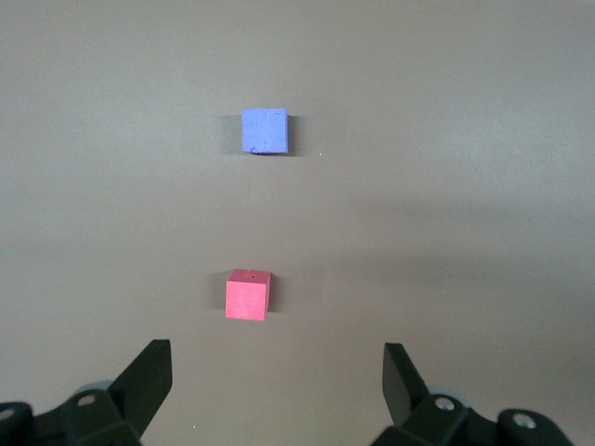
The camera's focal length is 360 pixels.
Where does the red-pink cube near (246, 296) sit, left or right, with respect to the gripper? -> left
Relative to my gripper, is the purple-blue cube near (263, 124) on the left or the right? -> left
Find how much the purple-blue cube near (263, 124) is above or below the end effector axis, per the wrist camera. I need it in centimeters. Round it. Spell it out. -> up: seventeen centimetres
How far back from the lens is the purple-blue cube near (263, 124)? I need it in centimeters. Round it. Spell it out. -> fifty centimetres
